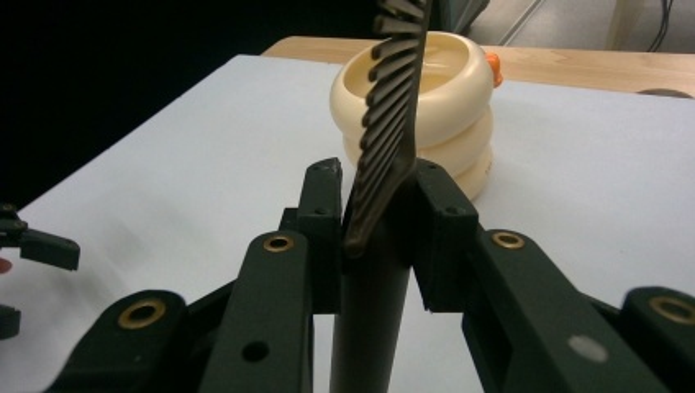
1. Along the viewing direction, how far away is the surface at (443, 303)? Roughly is fine.
85 mm.
2. I want the depth gap: how far behind the surface at (690, 161) is the surface at (490, 30)? Roughly is fine.
1531 mm.
3. Is the surface at (512, 74) nearer the camera than the surface at (208, 315) is? (Y/N)
N.
4. From this vantage point, how far off is the surface at (335, 117)? Roughly is fine.
223 mm.
5. How far off is the surface at (690, 161) from the surface at (490, 30)? Roughly is fine.
1798 mm.
6. Distance of the surface at (592, 231) from camera < 91 mm? (Y/N)
N.
7. What's the spatial distance between the surface at (592, 231) and the surface at (512, 74)? Roughly is fine.
228 mm.
